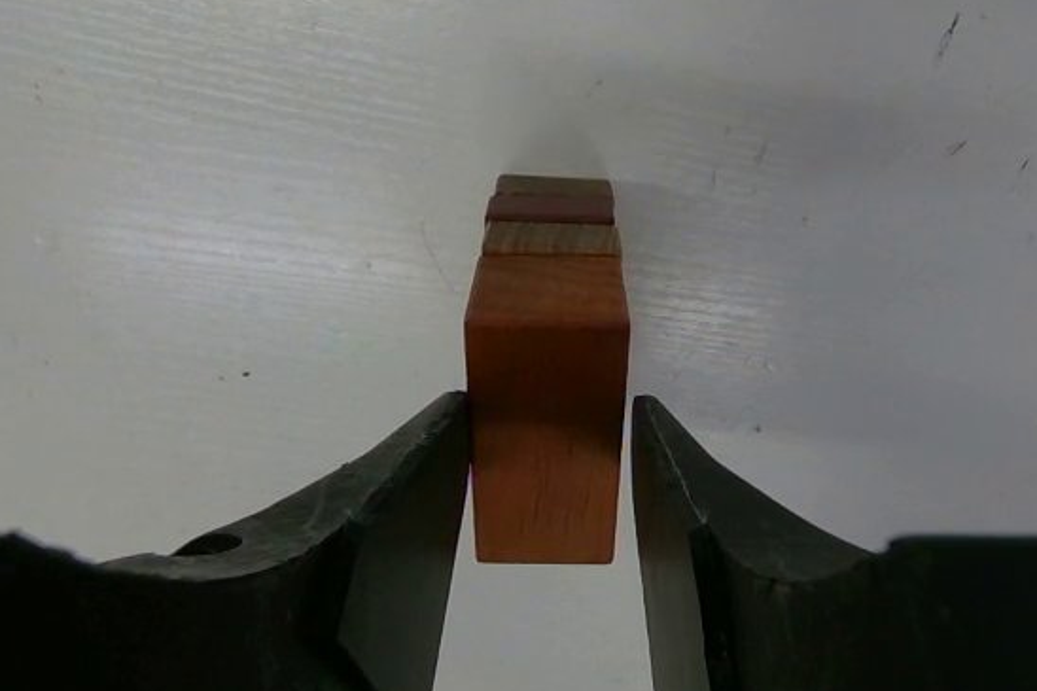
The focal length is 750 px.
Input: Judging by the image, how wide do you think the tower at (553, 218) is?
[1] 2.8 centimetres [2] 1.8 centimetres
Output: 1
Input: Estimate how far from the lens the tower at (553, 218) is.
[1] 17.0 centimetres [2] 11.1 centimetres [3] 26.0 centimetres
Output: 1
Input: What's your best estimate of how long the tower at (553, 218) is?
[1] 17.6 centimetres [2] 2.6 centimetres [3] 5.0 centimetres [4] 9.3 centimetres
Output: 4
